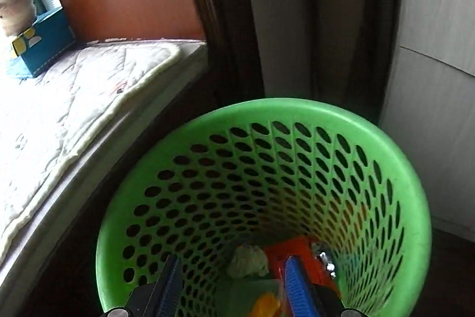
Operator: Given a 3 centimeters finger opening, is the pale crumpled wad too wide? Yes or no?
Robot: yes
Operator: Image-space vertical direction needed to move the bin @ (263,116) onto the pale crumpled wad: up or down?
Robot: down
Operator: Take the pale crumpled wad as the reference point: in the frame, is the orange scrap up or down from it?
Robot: down
